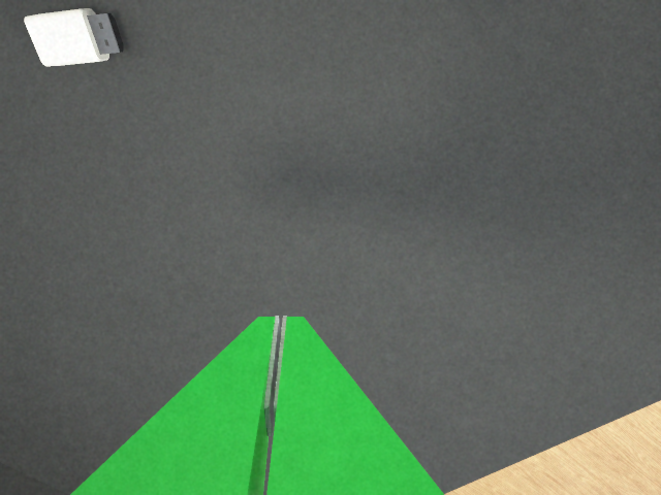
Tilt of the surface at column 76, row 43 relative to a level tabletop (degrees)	0°
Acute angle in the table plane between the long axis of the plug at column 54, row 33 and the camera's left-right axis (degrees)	6°
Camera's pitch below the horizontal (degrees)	58°
